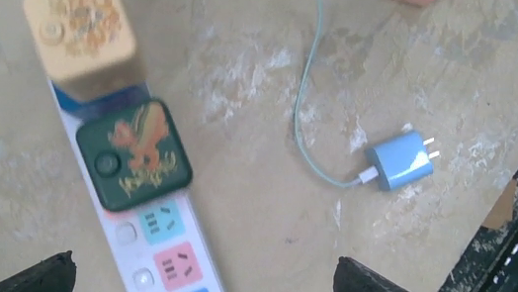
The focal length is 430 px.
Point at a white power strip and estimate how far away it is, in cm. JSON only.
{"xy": [154, 235], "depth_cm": 36.1}
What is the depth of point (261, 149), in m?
0.39
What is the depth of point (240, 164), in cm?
39.2
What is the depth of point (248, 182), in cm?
39.2
